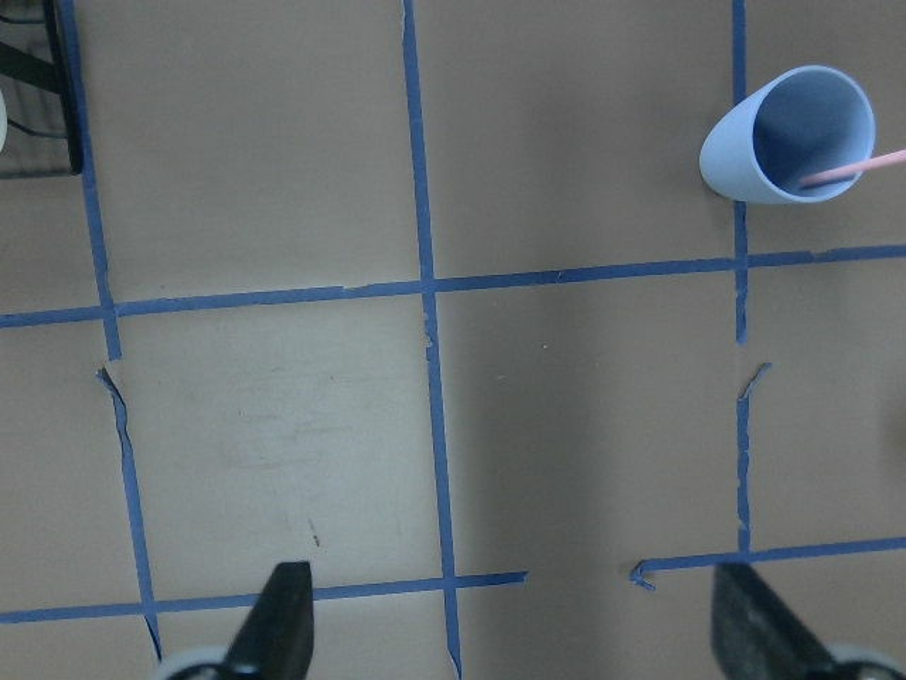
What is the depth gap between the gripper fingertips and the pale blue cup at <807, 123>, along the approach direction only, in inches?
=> 11.8
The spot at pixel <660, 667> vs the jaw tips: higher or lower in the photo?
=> lower
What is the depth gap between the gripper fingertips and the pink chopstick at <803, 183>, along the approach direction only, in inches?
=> 11.4
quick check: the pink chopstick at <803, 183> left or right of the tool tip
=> right
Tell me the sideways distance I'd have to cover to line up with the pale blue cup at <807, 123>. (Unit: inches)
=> right 8.9
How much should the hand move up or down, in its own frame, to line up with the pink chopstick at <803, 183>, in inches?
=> up 5.3
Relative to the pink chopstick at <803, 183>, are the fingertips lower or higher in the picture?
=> lower
